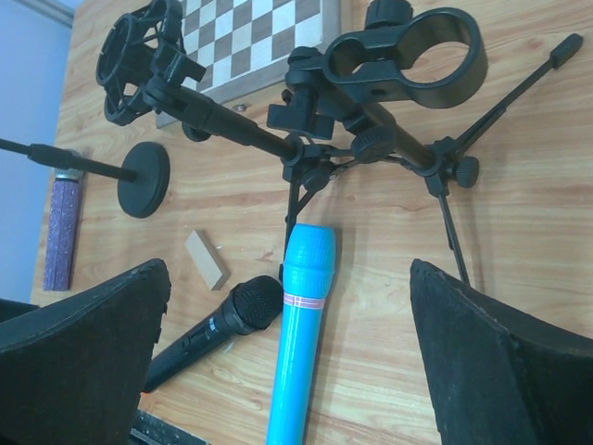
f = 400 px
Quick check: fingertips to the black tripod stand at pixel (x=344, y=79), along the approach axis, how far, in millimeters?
roughly 51 millimeters
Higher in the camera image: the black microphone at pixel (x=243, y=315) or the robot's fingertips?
the robot's fingertips
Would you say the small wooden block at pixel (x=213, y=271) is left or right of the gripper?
left
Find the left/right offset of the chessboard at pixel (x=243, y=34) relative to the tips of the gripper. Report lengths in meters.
0.061 meters to the left
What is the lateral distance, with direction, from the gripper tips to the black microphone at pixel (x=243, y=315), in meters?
0.047 meters to the left
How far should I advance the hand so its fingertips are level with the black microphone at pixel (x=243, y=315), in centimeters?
roughly 8.3 centimeters
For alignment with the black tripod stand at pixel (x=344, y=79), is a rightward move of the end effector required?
yes
